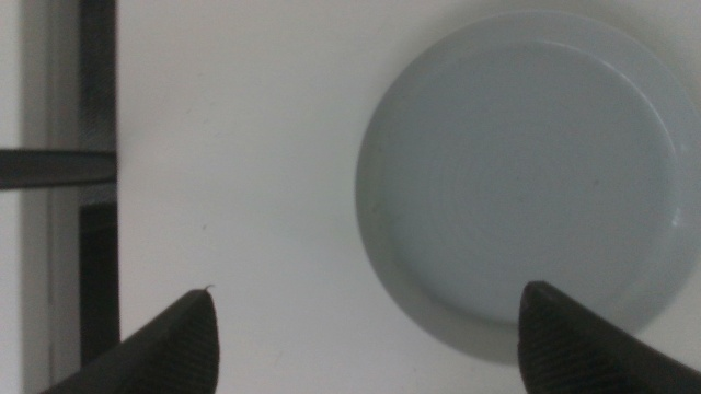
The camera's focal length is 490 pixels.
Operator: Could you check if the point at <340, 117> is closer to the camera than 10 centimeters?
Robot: No.
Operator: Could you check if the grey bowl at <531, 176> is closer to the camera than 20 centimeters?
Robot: No.
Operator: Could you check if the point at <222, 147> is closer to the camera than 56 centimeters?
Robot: Yes.
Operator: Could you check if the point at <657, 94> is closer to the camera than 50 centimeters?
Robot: Yes.
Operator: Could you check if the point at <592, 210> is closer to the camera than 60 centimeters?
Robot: Yes.
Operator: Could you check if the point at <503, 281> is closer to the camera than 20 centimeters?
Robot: No.
